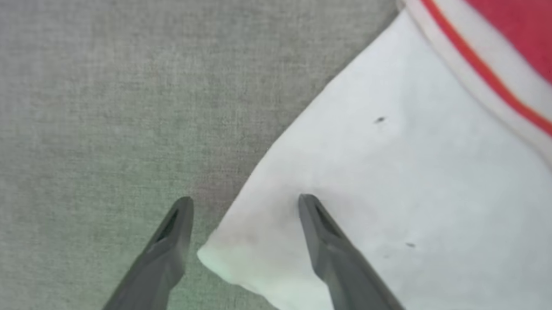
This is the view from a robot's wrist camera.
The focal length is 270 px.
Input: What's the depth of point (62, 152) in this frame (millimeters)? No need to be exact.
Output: approx. 103 millimeters
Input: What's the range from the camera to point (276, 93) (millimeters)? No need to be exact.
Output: approx. 100 millimeters
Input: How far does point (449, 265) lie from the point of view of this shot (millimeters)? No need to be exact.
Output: approx. 101 millimeters
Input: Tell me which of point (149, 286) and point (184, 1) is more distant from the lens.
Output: point (184, 1)
